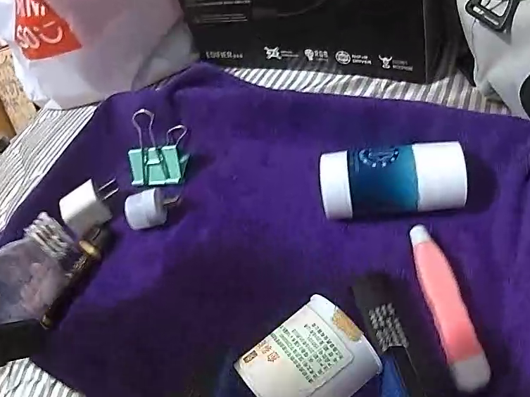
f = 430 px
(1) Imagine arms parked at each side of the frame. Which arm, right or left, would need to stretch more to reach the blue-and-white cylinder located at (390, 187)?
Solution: Left
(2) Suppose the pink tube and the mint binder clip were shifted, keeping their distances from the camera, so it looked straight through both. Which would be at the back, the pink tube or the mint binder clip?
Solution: The mint binder clip
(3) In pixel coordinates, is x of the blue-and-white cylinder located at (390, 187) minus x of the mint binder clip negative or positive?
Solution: Positive
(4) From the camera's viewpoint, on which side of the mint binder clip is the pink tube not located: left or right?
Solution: Left
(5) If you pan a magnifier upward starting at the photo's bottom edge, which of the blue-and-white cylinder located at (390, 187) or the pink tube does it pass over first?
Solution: The pink tube
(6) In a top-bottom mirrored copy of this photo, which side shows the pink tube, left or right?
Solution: Right
